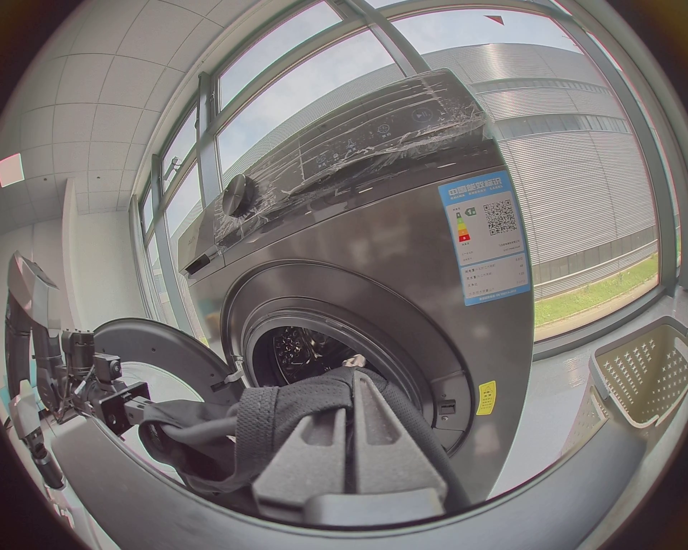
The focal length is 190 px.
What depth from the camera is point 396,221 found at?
0.519ft

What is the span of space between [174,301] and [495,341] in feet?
9.260

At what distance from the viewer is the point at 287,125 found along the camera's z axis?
0.897 m

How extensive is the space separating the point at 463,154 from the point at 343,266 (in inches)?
6.02

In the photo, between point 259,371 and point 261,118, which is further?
point 261,118

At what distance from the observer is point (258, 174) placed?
0.210 m

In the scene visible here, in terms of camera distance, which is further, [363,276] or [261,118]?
[261,118]

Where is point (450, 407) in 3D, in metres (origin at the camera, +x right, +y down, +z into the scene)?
(0.129, 0.162, 0.177)

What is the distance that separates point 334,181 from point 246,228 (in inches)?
5.32

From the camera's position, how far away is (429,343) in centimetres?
17.4

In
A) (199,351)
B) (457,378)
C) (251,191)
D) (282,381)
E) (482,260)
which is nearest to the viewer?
(482,260)

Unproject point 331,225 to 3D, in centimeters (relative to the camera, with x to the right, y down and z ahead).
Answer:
(-1.3, -4.9, 18.2)

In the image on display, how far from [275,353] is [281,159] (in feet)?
1.244

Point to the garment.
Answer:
[287,409]

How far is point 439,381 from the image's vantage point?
0.587 feet

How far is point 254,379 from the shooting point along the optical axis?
1.042 ft

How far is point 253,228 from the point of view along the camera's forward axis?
8.67 inches

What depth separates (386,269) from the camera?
0.172 metres
